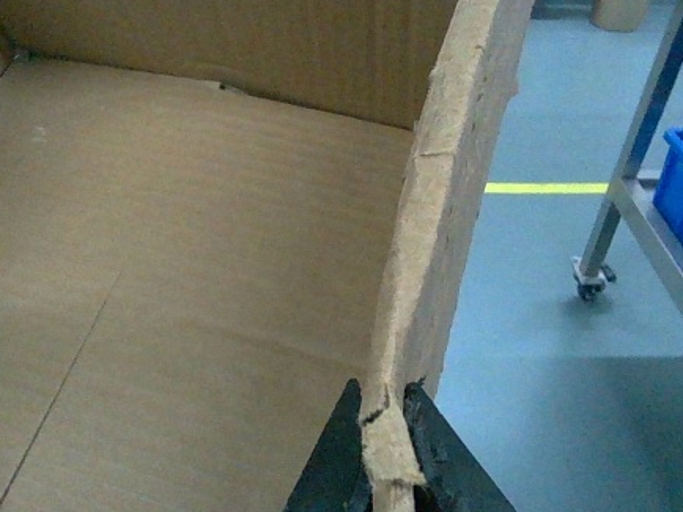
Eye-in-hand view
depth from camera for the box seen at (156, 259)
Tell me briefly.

Along the camera's viewing axis, the box seen at (156, 259) is 29.7 cm out.

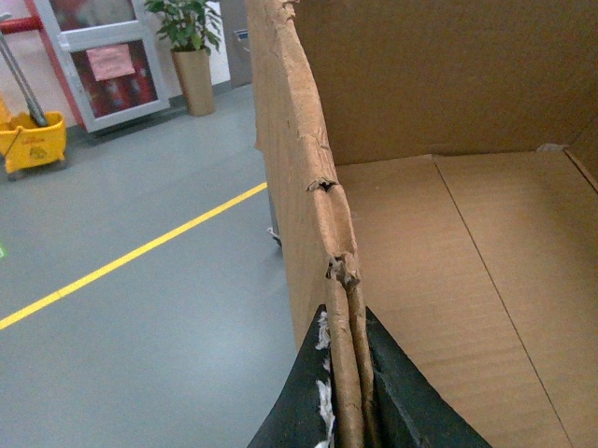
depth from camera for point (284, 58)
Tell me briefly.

Along the camera's viewing axis, point (284, 58) is 12.9 cm out.

